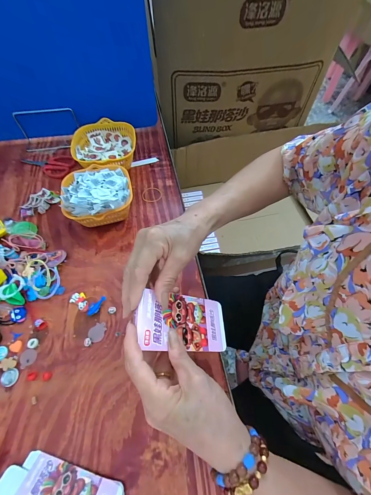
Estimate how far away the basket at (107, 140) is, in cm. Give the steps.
Edge pixels: (70, 144), (136, 144)
True size ~ 16.1 cm
Apparent size = 136 - 70 = 66 px
Focal length ~ 230 px
Distance from the camera = focal length * true size / apparent size = 230 * 16.1 / 66 = 56.1 cm
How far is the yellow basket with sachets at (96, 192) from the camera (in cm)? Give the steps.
Edge pixels: (60, 196), (133, 196)
True size ~ 15.2 cm
Apparent size = 133 - 60 = 73 px
Distance from the camera = focal length * true size / apparent size = 230 * 15.2 / 73 = 47.9 cm
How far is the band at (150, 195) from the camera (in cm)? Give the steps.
Edge pixels: (141, 195), (162, 195)
True size ~ 4.8 cm
Apparent size = 162 - 141 = 21 px
Distance from the camera = focal length * true size / apparent size = 230 * 4.8 / 21 = 52.6 cm
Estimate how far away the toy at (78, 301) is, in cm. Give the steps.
Edge pixels: (69, 302), (88, 302)
True size ~ 3.4 cm
Apparent size = 88 - 69 = 19 px
Distance from the camera = focal length * true size / apparent size = 230 * 3.4 / 19 = 41.2 cm
